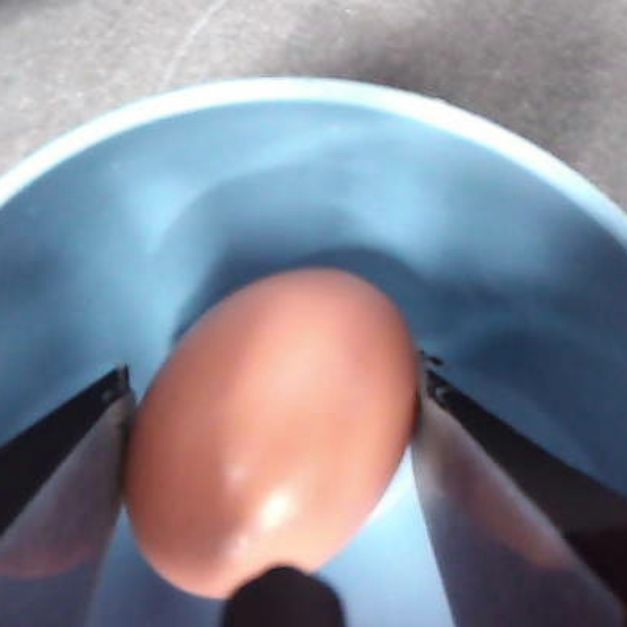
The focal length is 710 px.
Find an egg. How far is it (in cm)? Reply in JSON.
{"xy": [271, 429], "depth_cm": 10.5}
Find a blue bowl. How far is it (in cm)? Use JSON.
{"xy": [191, 192], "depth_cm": 11.5}
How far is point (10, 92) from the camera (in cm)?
15.3
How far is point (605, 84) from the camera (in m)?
0.142
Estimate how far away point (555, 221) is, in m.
0.095
